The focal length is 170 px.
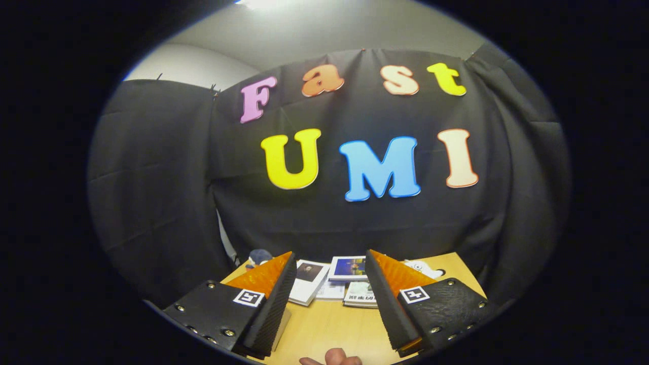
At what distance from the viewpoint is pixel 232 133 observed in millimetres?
973

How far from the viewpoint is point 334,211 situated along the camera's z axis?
2.748 ft

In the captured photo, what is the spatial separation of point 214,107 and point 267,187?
105.2 centimetres

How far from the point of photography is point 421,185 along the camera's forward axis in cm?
70.1

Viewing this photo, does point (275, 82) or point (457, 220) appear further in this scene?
point (275, 82)

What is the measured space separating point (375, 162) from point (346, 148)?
16.1 centimetres

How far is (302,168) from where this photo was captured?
0.852 meters

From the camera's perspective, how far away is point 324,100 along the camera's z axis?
0.774 metres

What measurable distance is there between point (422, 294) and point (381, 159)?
0.739 metres

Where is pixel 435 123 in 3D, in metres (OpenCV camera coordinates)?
(0.514, -0.363, 0.632)

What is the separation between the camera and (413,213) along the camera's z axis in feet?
2.380

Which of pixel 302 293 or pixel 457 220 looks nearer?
pixel 302 293

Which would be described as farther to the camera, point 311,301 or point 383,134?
point 383,134

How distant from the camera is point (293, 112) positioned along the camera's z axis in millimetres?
831

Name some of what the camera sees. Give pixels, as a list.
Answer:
- wooden table (329, 324)

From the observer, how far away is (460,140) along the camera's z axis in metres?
0.593

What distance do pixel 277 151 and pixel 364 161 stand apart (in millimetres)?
479

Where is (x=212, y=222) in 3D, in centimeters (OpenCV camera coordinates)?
(-89.7, 29.6, 102.2)
